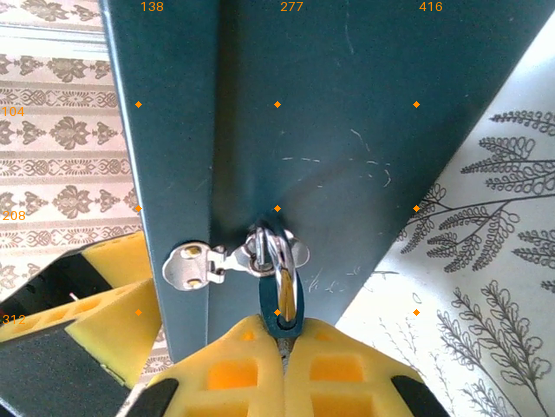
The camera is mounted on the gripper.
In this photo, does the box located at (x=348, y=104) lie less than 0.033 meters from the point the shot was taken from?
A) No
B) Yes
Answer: A) No
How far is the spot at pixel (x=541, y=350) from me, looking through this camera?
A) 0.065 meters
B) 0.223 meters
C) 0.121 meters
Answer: A) 0.065 meters
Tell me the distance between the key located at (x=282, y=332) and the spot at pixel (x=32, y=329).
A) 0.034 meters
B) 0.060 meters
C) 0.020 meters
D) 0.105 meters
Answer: D) 0.105 meters
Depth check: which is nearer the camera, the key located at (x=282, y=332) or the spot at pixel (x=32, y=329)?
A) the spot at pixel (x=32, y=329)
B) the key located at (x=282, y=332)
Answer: B) the key located at (x=282, y=332)
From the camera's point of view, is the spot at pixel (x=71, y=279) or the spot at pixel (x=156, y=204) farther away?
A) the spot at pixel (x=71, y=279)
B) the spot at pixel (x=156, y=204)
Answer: A) the spot at pixel (x=71, y=279)
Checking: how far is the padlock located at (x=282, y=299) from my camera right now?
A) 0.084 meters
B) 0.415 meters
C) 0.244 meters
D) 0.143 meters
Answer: A) 0.084 meters
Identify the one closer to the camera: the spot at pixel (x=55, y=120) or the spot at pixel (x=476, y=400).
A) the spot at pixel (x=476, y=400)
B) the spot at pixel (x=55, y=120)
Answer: A) the spot at pixel (x=476, y=400)
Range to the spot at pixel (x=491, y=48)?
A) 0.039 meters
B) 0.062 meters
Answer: B) 0.062 meters
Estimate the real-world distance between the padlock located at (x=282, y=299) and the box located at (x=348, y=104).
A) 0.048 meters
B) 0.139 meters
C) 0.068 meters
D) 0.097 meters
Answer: A) 0.048 meters
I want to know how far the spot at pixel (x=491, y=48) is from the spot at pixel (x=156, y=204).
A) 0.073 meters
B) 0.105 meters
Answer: A) 0.073 meters
